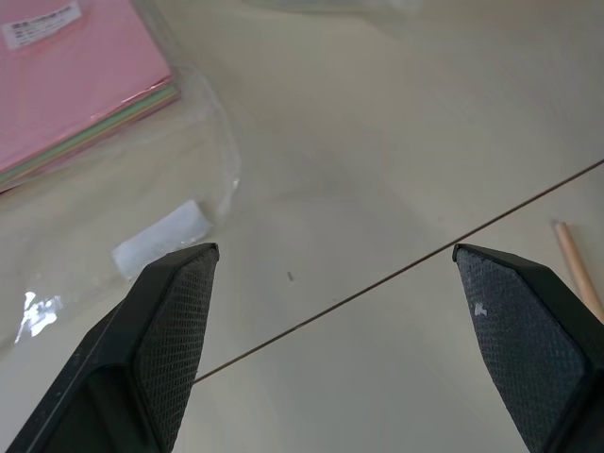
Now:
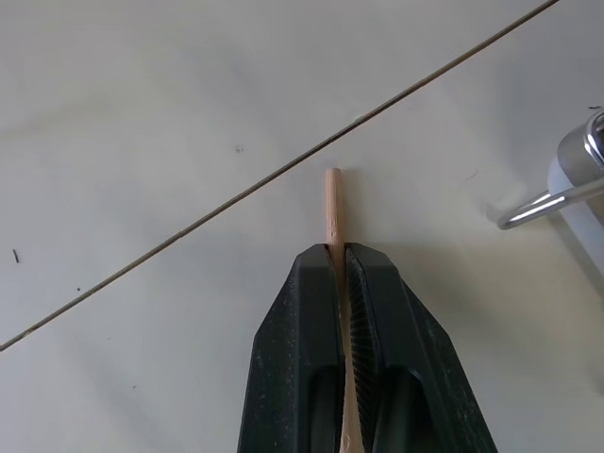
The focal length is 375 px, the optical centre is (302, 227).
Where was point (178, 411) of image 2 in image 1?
[397, 393]
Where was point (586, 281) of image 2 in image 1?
out of view
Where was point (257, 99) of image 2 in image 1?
[436, 189]
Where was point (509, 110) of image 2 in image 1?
out of view
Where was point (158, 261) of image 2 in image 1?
[374, 290]
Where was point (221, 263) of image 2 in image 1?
[420, 294]
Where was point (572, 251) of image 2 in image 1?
out of view
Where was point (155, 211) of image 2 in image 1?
[370, 257]
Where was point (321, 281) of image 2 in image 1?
on the gripper
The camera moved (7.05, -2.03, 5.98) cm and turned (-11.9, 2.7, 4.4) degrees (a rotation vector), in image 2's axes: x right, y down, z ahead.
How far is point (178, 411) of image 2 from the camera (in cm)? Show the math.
In image 1: (397, 393)
Lens distortion: small
Without the rotation = (397, 393) rotated by (11.9, -2.7, -4.4) degrees = (382, 299)
Parallax in x = 382 − 178 = 204 px
Pixels from centre = 382 − 302 = 80 px
Depth = (focal length × move right − pixels from centre × move ahead) ÷ parallax = (375 × 7.05 − 80 × 5.98) ÷ 204 = (2643.75 − 478.4) ÷ 204 = 2165.35 ÷ 204 = 10.6 cm
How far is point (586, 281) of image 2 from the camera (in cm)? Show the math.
In image 1: out of view, so can't triangulate
Depth ≈ 10.2 cm
